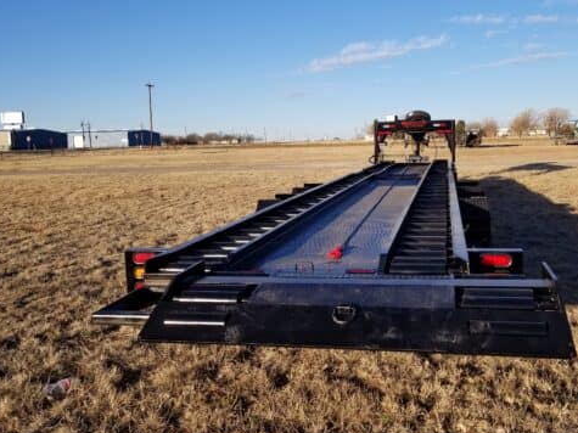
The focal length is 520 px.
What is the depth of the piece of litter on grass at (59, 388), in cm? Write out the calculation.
Edges: (43, 393), (72, 382)
Real span ~ 18.9 cm
Span in pixels = sqrt((72 - 43)**2 + (393 - 382)**2) = 31 px
Distance = focal length * real span / span in pixels = 520 * 18.9 / 31 = 317.0 cm
